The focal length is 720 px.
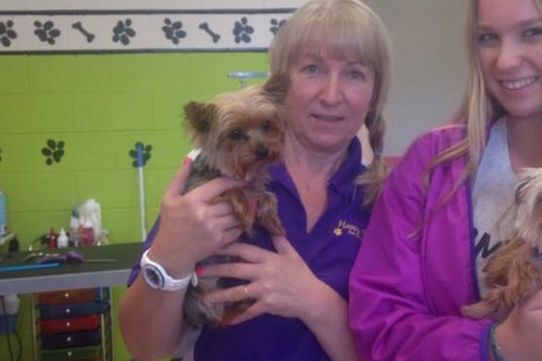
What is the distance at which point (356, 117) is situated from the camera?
157 cm

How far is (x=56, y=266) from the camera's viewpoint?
3060 millimetres

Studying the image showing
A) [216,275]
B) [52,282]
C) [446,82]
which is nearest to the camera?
[216,275]

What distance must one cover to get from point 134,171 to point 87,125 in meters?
0.36

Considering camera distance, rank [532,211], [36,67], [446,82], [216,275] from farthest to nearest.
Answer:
1. [446,82]
2. [36,67]
3. [216,275]
4. [532,211]

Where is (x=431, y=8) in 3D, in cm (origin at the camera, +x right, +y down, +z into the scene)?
(162, -173, 714)

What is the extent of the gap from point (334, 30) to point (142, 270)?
0.64 meters

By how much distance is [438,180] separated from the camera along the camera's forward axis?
1343mm

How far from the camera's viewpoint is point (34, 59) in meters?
4.07

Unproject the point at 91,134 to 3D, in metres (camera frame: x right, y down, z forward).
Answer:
(-1.00, -0.25, 4.13)

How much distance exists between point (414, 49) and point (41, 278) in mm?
5202

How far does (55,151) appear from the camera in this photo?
4.13m

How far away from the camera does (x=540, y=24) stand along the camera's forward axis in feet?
4.11

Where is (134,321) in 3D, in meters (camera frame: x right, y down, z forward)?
(-0.28, 0.29, 1.52)

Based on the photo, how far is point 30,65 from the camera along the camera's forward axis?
4.08 meters

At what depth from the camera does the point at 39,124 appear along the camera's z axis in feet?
13.5

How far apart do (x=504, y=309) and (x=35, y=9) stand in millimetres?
3487

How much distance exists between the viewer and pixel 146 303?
148 centimetres

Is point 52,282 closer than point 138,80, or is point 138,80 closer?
point 52,282

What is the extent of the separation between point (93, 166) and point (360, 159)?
2761mm

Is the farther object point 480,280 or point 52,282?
point 52,282

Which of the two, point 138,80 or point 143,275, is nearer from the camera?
point 143,275

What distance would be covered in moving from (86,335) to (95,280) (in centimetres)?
122
